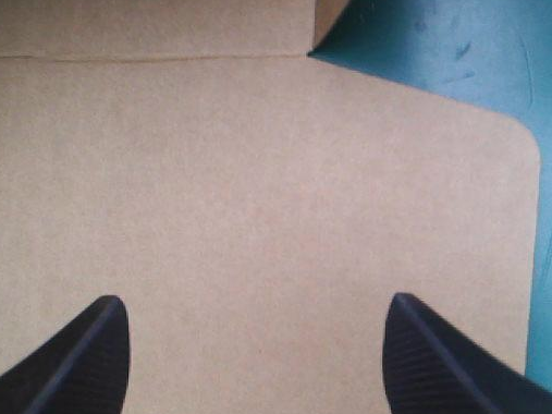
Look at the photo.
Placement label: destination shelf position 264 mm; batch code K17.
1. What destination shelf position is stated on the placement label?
The stated destination shelf position is 264 mm.
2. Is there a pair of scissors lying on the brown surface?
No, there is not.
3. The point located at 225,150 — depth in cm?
~25.8 centimetres.
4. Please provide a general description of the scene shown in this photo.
A plain brown cardboard surface with a rounded corner fills most of the view, with a crease and another section of cardboard along the top. A teal surface is visible along the right side and in the upper right corner. Two dark gripper fingers extend into the view from the lower edge.
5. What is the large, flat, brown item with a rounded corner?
A cardboard flap.
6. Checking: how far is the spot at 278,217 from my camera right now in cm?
~25.0 centimetres.
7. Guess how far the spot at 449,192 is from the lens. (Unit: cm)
~22.8 centimetres.
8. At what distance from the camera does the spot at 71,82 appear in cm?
~28.8 centimetres.
